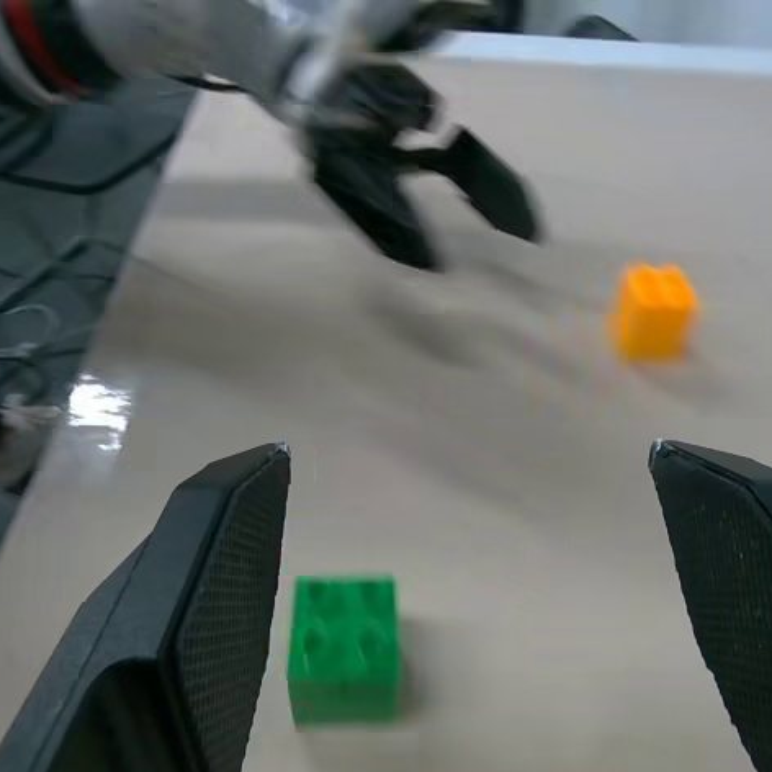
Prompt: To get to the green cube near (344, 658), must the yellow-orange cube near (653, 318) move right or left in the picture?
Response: left

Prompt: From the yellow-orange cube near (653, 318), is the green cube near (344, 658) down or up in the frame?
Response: down

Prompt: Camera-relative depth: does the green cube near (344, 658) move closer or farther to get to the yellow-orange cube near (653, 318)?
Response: farther

